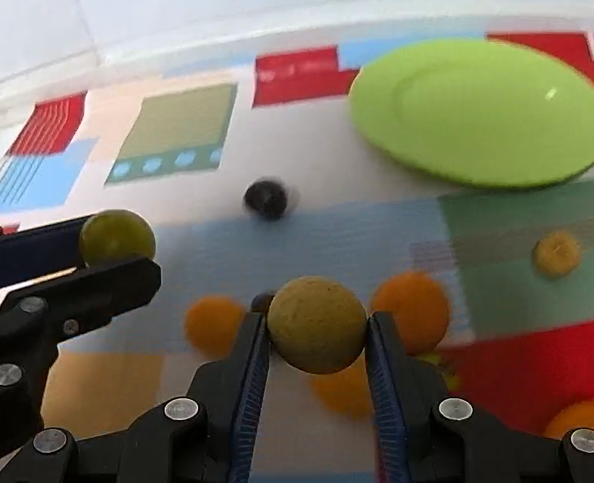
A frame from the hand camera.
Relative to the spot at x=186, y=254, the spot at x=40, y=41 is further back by 0.142 meters.
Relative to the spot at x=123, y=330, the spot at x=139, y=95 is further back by 0.192 meters.
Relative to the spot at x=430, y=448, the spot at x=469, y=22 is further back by 0.321 meters.
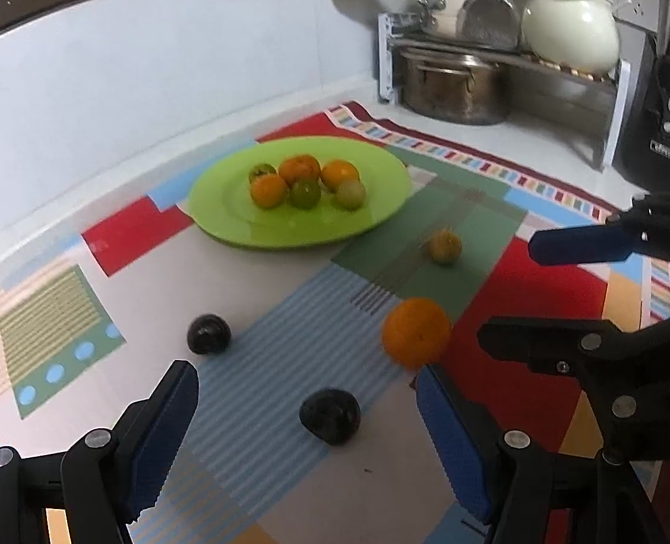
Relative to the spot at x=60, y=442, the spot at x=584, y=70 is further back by 0.192 meters.
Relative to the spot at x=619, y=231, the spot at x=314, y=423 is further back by 0.041 meters.
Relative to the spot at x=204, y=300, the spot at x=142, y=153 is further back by 0.089 meters.
